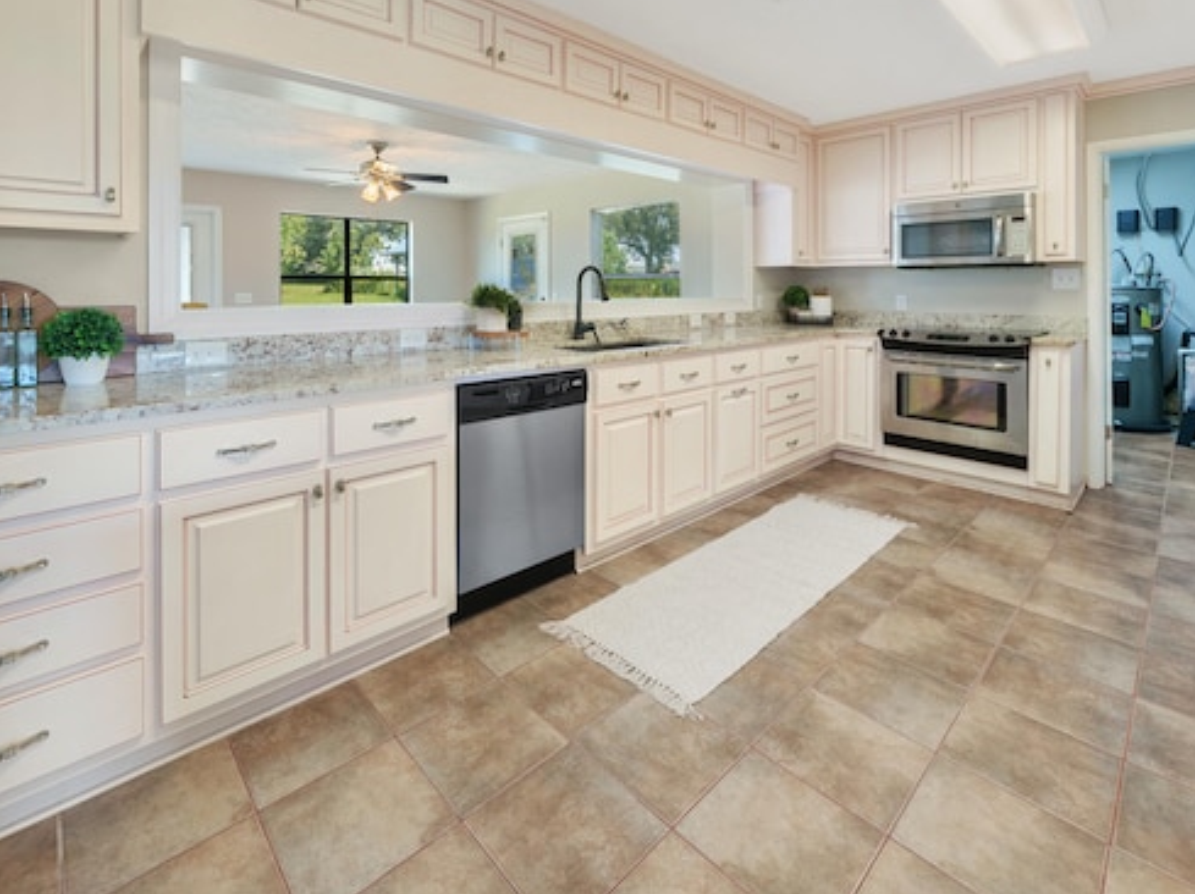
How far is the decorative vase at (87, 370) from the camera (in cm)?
177.5
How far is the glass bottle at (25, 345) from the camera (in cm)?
173.5
